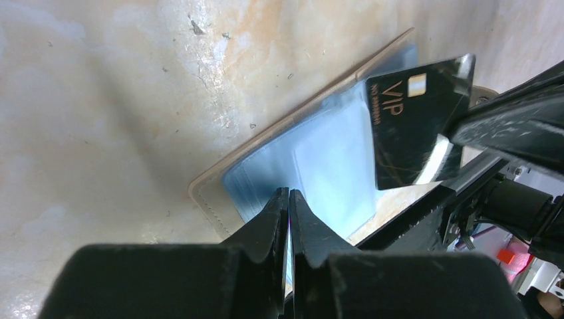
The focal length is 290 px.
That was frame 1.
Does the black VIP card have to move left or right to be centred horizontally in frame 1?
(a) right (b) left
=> b
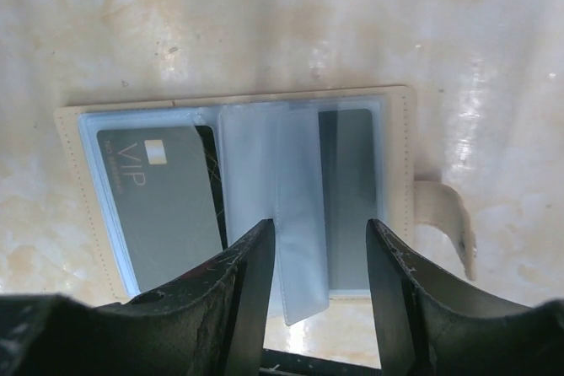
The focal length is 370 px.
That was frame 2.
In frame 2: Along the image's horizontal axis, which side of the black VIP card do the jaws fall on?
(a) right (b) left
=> a
